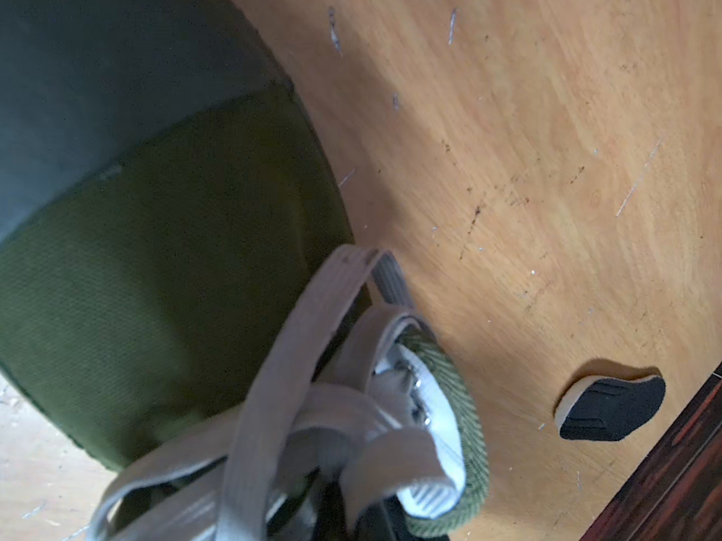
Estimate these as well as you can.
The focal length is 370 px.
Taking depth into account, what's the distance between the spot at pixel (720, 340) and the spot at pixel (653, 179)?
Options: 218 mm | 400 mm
400 mm

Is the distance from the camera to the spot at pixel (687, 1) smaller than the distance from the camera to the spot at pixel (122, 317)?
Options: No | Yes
No

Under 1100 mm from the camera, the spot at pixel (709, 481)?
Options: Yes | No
Yes

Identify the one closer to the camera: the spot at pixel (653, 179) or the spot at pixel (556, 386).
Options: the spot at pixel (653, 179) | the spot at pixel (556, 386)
the spot at pixel (653, 179)

